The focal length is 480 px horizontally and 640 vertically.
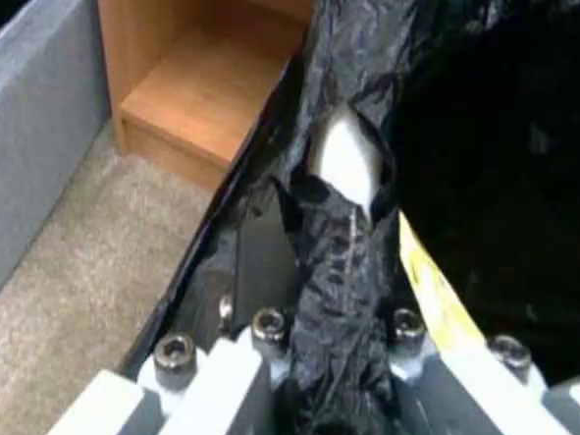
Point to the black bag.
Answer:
(557, 104)

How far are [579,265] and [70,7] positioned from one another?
1.825 feet

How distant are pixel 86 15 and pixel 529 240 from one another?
55.1cm

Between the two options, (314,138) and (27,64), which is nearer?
(314,138)

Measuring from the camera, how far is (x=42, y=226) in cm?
58.5

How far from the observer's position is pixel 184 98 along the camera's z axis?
661 millimetres

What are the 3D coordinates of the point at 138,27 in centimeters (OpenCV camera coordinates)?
(-20.2, -19.1, 62.6)

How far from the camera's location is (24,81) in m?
0.50

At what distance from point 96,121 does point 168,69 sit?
4.59 inches

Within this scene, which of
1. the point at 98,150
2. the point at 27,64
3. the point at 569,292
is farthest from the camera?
the point at 98,150

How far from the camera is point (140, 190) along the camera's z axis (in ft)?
2.13

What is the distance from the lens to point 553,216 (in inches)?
8.84

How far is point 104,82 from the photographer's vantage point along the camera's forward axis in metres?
0.66

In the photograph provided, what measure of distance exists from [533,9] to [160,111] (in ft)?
1.76

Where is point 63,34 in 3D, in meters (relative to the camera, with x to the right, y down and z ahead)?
(-0.270, -0.163, 0.550)

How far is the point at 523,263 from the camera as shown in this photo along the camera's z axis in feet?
0.76

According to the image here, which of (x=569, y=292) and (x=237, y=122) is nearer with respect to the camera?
(x=569, y=292)

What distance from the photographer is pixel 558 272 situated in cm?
22.9
